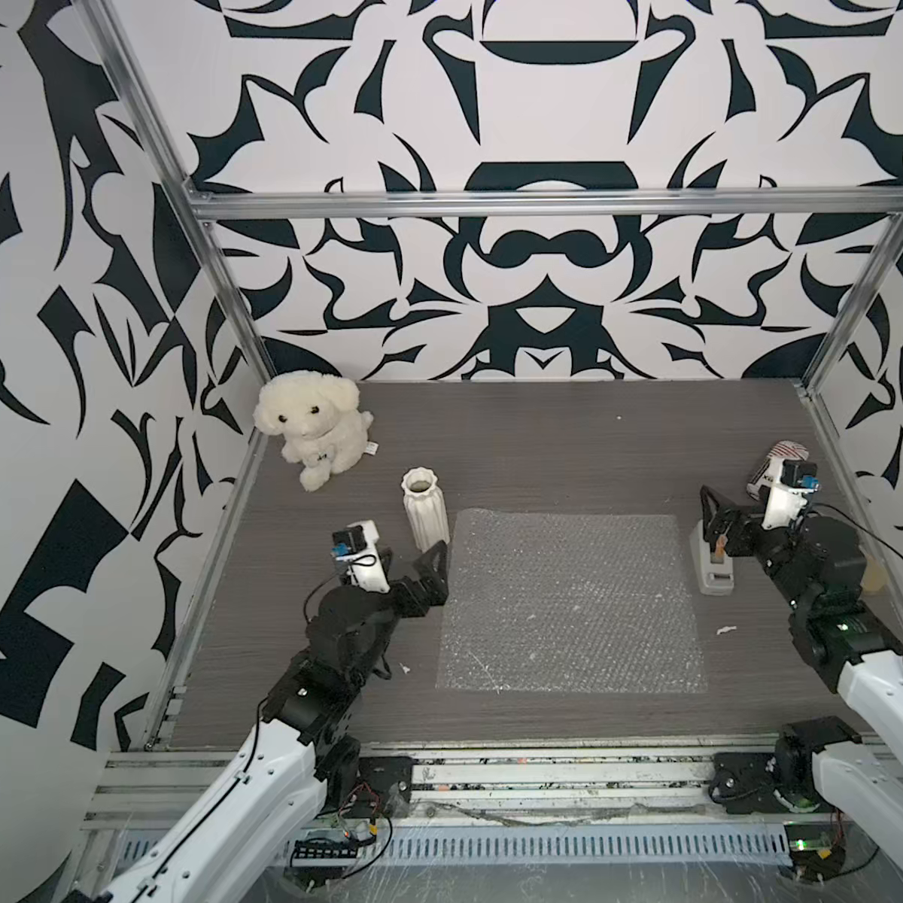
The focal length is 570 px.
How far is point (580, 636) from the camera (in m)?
0.88
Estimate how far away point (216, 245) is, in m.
1.01
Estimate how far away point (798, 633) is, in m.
0.61
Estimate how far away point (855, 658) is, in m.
0.56
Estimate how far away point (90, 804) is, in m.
0.75
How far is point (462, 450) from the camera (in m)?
1.11
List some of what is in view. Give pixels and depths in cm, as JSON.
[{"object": "right green circuit board", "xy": [819, 847], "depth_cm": 71.5}, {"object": "white plush dog toy", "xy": [319, 421], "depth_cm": 94.9}]
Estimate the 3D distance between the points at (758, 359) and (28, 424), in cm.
123.0
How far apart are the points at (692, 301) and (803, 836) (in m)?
0.88
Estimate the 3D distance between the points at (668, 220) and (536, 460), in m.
0.49
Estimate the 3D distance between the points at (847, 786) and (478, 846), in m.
0.44
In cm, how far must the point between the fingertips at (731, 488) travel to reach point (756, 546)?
11.5
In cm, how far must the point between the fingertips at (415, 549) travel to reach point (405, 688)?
21.5
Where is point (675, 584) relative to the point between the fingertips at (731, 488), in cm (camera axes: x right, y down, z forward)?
-4.4, 16.8, 12.7
